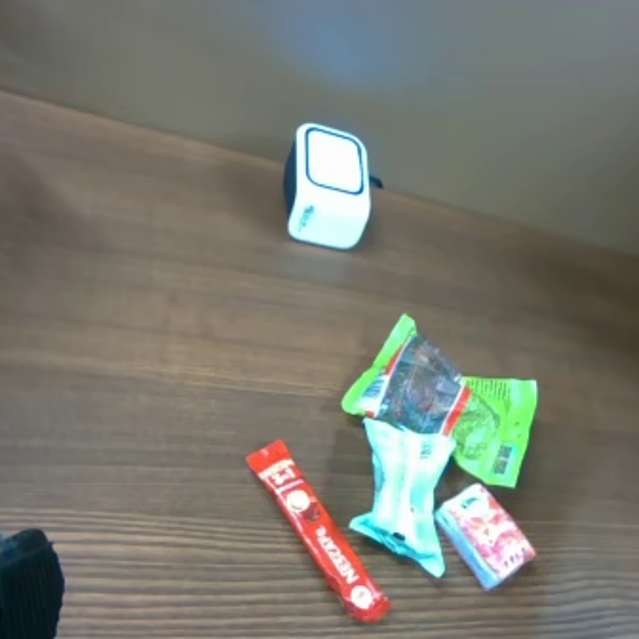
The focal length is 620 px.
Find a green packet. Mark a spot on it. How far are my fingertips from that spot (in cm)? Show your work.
Where the fingertips would meet: pixel (362, 562), depth: about 9.5 cm
Green packet: pixel (411, 392), depth: about 56.3 cm
Forward = object depth - fingertip depth = 56.3 - 9.5 = 46.8 cm
Right of the fingertips: about 4.0 cm
Down from the fingertips: about 1.0 cm
Distance = sqrt(forward^2 + right^2 + down^2) = sqrt(46.8^2 + 4.0^2 + 1.0^2) = 47.0 cm
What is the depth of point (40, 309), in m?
0.50
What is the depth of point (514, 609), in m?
0.49
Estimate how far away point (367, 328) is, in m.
0.65
